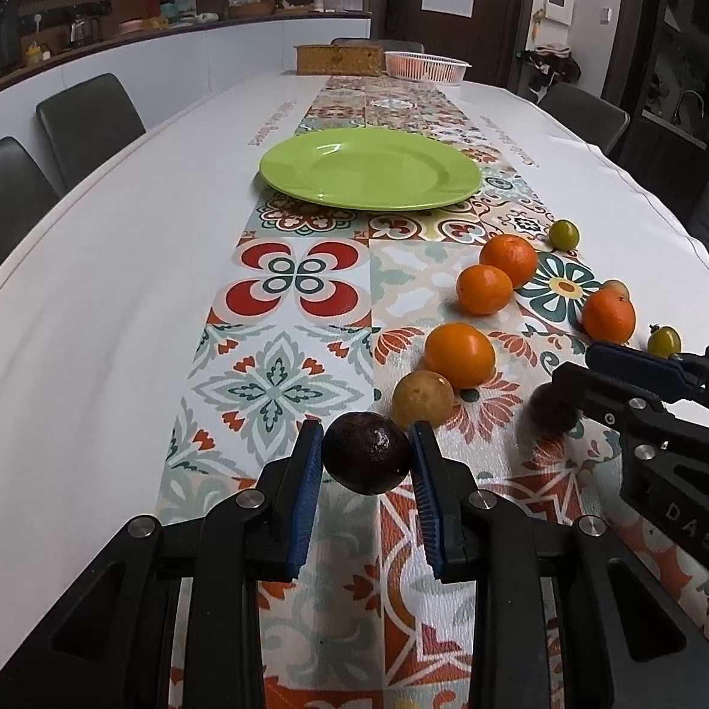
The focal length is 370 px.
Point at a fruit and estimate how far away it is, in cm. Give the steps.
Pixel: (458, 350)
Edge pixels: (430, 332), (489, 377)
Span in the image = √((489 − 430)² + (377 − 332)²) = 74 px
Real span ≈ 3.7 cm
Distance = focal length × real span / span in the image = 370 × 3.7 / 74 = 18.5 cm
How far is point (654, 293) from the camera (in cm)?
26.3
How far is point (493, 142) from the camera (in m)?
0.485
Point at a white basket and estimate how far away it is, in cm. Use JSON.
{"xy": [411, 66], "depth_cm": 84.4}
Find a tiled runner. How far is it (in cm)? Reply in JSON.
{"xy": [328, 307], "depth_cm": 22.1}
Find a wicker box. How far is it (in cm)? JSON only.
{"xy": [314, 58], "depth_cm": 84.6}
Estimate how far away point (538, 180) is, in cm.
39.7
